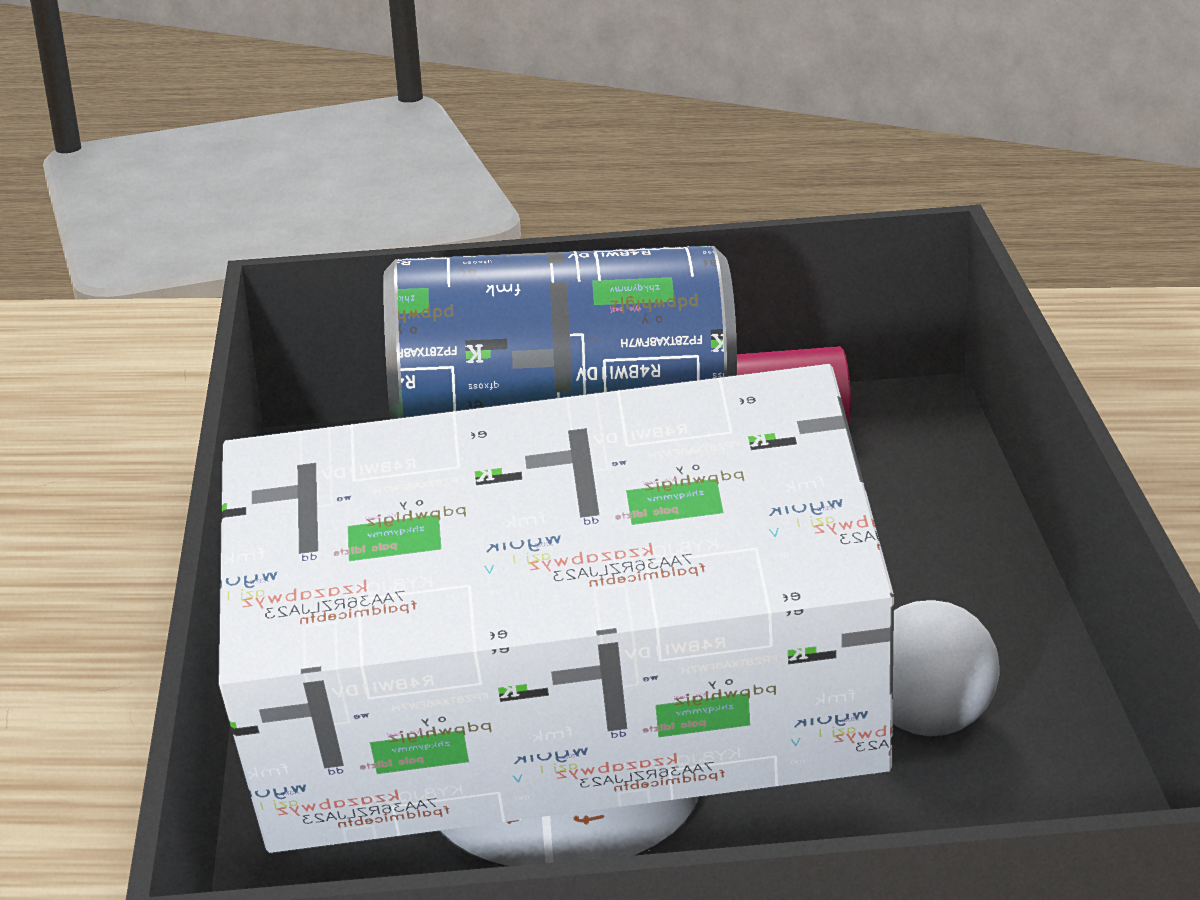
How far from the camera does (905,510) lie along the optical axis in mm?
879

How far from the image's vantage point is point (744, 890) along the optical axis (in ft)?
1.95

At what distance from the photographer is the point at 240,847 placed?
0.72 metres

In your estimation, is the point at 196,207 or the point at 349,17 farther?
the point at 349,17

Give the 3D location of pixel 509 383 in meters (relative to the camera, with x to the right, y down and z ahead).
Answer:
(-0.031, -0.023, 0.820)

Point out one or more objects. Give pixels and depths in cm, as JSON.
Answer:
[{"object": "ball", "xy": [941, 668], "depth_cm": 72.9}, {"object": "box", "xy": [552, 608], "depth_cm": 63.4}]

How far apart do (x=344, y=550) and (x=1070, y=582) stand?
0.940 feet

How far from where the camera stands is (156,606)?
85.2cm

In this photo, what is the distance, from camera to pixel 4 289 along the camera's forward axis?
11.098 feet

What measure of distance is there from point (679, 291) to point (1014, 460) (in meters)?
0.16

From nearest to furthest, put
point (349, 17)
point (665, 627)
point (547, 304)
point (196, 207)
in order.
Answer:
point (665, 627), point (547, 304), point (196, 207), point (349, 17)

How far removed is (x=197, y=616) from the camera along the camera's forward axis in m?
0.72

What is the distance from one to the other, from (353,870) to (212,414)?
7.33 inches

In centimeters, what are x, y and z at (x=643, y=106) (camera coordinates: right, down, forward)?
(7.2, -56.7, 391.0)

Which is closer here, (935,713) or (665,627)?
(665,627)

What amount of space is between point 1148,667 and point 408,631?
24.0 centimetres

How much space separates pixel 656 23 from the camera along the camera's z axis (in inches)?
153.66

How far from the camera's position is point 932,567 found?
0.84 metres
